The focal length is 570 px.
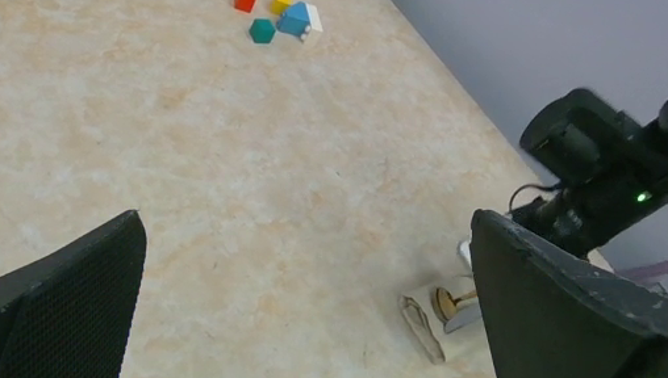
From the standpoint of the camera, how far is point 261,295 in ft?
1.834

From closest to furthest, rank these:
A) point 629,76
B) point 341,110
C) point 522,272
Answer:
point 522,272, point 341,110, point 629,76

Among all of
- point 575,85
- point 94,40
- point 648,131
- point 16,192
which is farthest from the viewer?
point 575,85

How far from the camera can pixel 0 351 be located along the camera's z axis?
0.078 meters

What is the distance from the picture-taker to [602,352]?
8.6 centimetres

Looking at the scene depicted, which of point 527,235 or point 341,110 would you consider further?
point 341,110

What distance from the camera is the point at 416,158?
2.647 ft

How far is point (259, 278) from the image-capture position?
0.569m

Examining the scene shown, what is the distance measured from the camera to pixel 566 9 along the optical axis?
898mm

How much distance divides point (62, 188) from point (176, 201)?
4.31 inches

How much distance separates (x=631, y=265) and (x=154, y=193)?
73.6cm

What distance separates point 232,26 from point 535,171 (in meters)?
0.533

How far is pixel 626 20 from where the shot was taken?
0.834 metres

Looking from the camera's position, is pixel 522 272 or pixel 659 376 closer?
pixel 659 376

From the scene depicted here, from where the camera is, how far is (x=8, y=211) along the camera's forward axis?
48.6 centimetres

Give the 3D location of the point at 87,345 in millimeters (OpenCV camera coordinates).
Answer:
(-47, 30, 109)

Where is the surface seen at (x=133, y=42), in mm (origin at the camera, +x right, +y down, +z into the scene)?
(-250, -183, 686)

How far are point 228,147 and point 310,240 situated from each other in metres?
0.145

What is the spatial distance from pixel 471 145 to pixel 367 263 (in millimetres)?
336

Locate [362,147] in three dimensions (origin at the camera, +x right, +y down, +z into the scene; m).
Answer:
(0.037, -0.057, 0.766)

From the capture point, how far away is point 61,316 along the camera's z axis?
0.097 metres

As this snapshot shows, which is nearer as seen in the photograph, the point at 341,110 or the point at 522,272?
the point at 522,272

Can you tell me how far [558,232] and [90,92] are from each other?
0.497m
